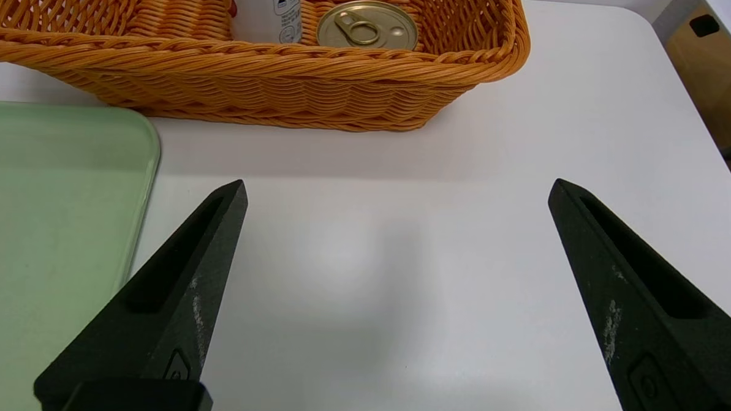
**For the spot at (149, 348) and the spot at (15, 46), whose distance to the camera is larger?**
Farther: the spot at (15, 46)

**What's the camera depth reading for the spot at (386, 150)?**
Around 29.1cm.

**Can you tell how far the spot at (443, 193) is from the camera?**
Maybe 27.5cm.

